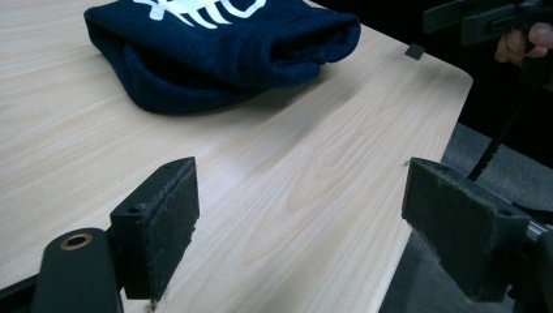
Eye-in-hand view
The camera sees pixel (20, 89) at a depth of 20.4 cm.
The camera's distance to pixel (494, 211) comes out to 6.2 cm.
The picture puts pixel (103, 101) at a depth of 21.2 cm.
The actual distance between pixel (149, 295) and pixel (103, 101) is close to 19.1 cm.
Relative to the camera, pixel (421, 144) sits at a depth of 25.2 cm.
The estimated depth of pixel (149, 295) from the camera is 6.8 cm.
Of pixel (26, 241) and pixel (333, 115), the one with the larger depth is pixel (333, 115).
